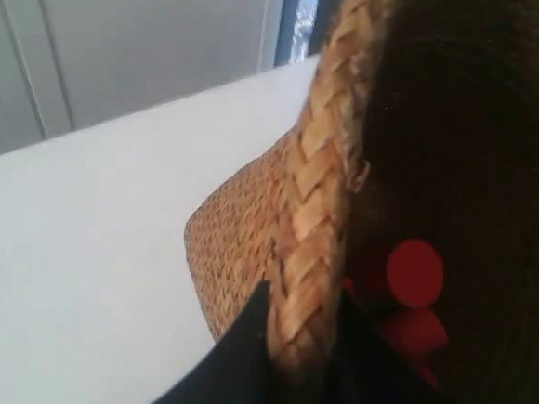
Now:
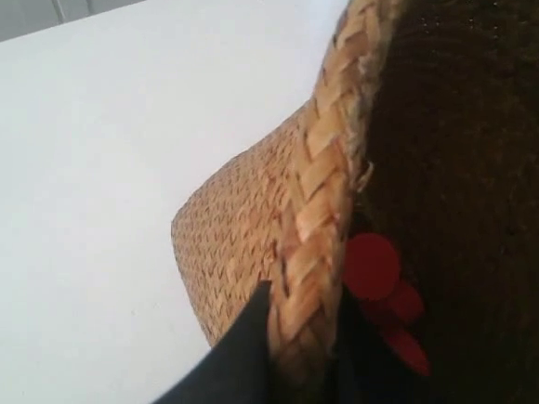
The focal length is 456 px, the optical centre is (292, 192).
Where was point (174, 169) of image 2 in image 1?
[150, 262]
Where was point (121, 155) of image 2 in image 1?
[99, 249]
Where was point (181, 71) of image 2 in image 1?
[161, 168]
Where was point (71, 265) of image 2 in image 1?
[44, 363]
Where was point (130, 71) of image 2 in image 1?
[113, 168]
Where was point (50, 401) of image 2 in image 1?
out of view
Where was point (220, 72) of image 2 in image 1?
[198, 168]
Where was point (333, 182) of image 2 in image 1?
moved
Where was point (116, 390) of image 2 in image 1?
out of view
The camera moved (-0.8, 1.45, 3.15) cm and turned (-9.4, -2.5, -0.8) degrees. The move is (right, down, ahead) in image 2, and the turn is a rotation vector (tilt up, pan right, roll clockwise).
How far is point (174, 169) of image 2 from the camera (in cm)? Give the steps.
Same point in image 1: (150, 262)
Lens distortion: small
With the camera's turn undone = (150, 262) rotated by (9.4, 2.5, 0.8) degrees = (173, 184)
Disparity in y = 184 - 169 = 15 px
Pixels from centre = 184 - 192 = -8 px
Depth = (focal length * move down - pixels from centre * move ahead) / disparity = (456 * 1.45 - (-8) * 3.15) / 15 = (661.2 - (-25.2)) / 15 = 686.4 / 15 = 45.8 cm
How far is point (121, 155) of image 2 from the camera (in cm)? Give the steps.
Same point in image 1: (99, 249)
Lens distortion: small
With the camera's turn undone = (99, 249) rotated by (9.4, 2.5, 0.8) degrees = (123, 171)
Disparity in y = 171 - 155 = 16 px
Pixels from centre = 171 - 192 = -21 px
Depth = (focal length * move down - pixels from centre * move ahead) / disparity = (456 * 1.45 - (-21) * 3.15) / 16 = (661.2 - (-66.15)) / 16 = 727.35 / 16 = 45.5 cm
